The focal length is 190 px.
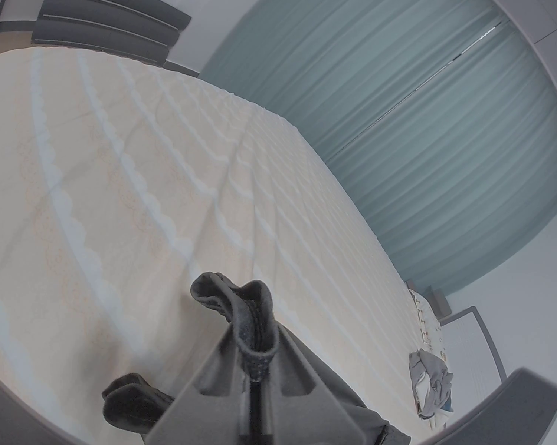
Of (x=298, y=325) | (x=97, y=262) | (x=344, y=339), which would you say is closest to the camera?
(x=97, y=262)

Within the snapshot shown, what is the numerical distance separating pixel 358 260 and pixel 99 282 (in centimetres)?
64.1

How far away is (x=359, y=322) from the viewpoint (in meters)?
0.373

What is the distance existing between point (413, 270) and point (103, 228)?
2049mm

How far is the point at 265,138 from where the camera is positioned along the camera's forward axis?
1.826ft

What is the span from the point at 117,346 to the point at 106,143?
0.632ft

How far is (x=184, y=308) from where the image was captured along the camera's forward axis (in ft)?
0.446

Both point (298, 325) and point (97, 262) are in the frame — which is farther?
point (298, 325)

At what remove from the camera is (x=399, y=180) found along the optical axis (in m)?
1.402

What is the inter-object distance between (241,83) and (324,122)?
35.19 inches

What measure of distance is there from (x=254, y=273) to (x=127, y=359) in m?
0.155

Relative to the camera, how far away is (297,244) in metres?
0.343

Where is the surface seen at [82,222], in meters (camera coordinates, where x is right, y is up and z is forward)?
(-0.147, 0.000, 0.101)

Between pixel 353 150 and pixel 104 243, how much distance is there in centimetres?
165.3

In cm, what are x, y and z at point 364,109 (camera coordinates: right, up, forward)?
(69.5, 88.0, 133.2)

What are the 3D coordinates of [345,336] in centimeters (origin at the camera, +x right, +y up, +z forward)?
(12.2, -19.9, 30.2)

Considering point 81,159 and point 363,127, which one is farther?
point 363,127

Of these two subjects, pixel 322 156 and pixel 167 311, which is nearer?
pixel 167 311

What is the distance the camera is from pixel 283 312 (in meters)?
0.226

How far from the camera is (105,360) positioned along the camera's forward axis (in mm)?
73

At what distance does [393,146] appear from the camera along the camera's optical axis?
1345 millimetres

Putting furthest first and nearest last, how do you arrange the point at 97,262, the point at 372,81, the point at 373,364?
the point at 372,81
the point at 373,364
the point at 97,262

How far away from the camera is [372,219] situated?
1.568 metres
